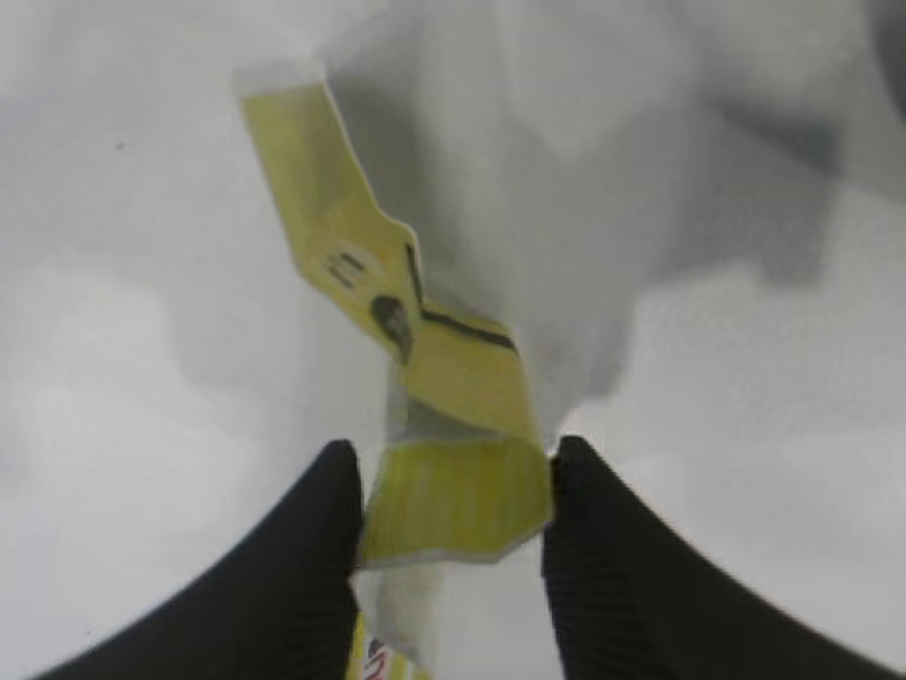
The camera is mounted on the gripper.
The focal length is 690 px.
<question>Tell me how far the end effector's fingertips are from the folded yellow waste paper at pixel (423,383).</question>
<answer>roughly 16mm</answer>
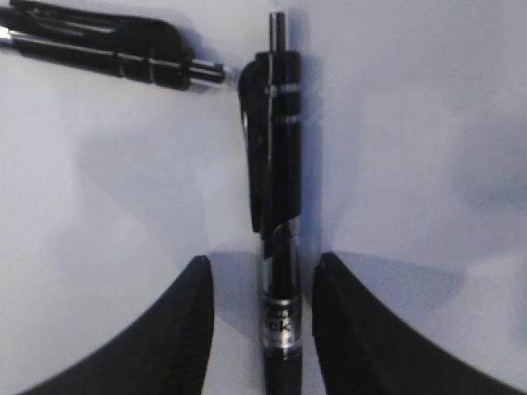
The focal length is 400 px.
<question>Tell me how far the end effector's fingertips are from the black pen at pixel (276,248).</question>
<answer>roughly 12mm</answer>
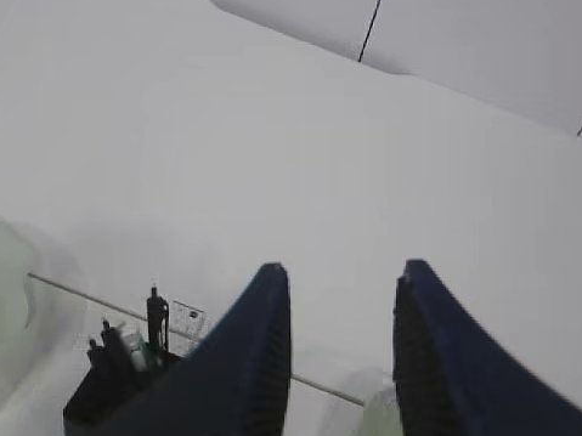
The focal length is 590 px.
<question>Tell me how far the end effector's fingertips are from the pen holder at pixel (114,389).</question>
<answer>roughly 412mm</answer>
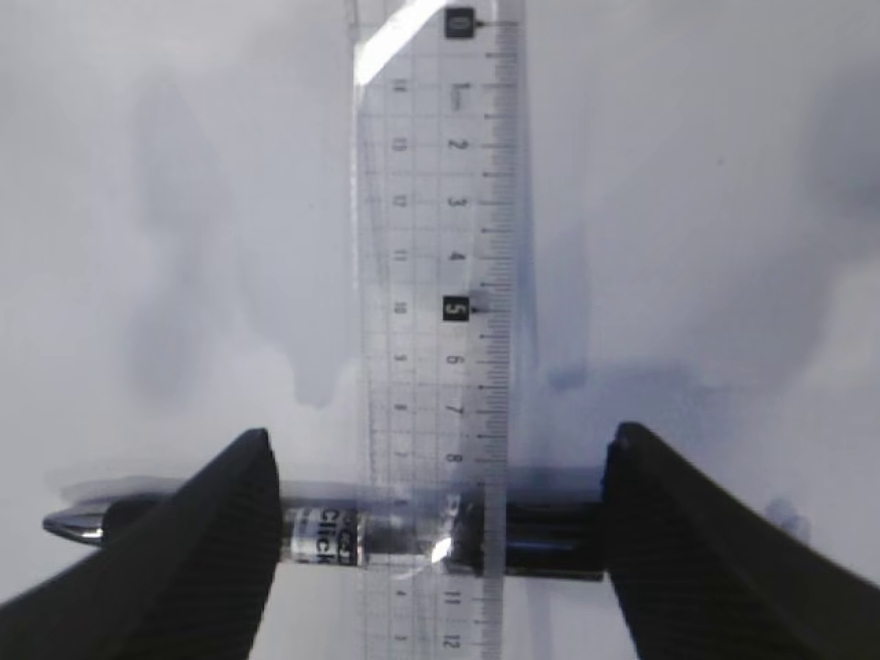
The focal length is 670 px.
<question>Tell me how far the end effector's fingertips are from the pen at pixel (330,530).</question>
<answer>roughly 40mm</answer>
